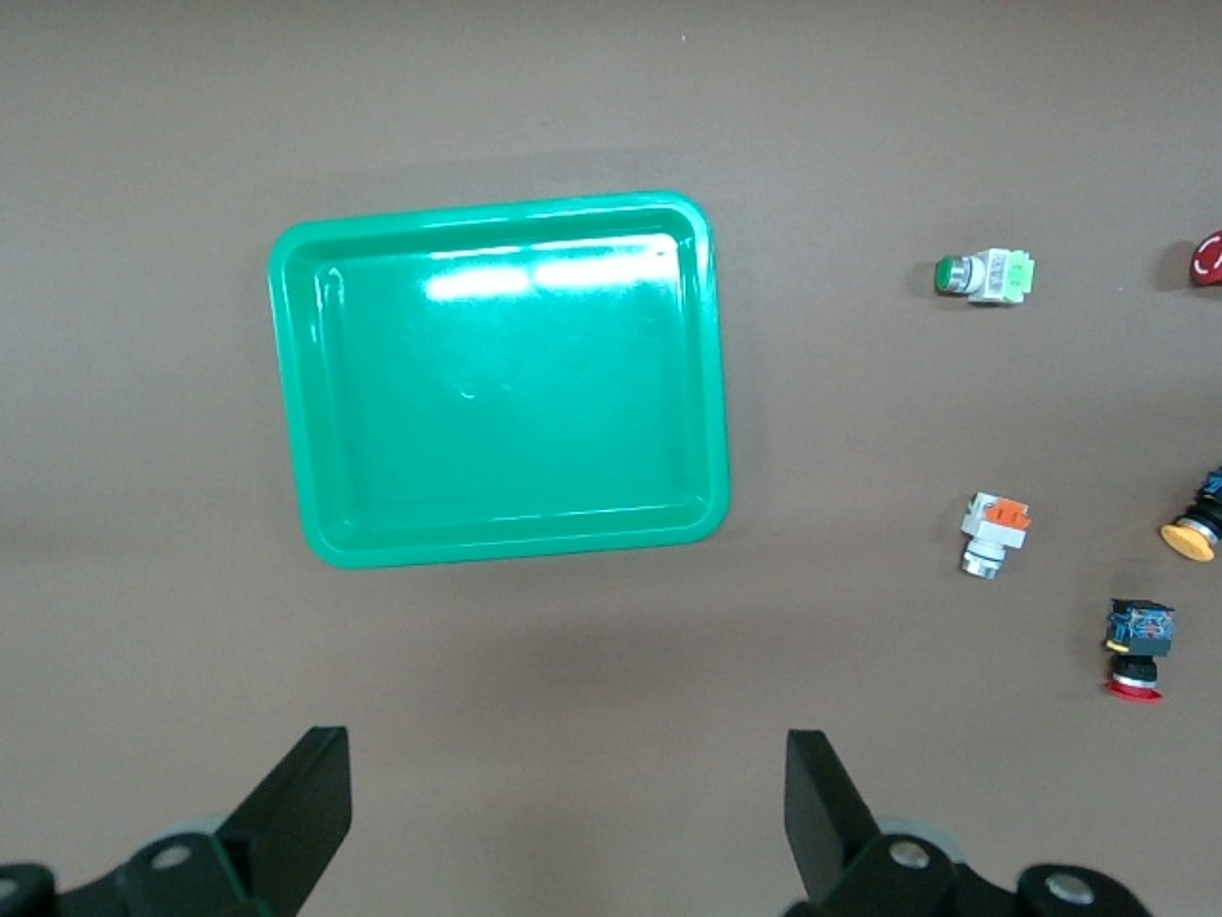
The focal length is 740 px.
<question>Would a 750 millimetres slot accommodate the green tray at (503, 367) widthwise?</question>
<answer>Yes</answer>
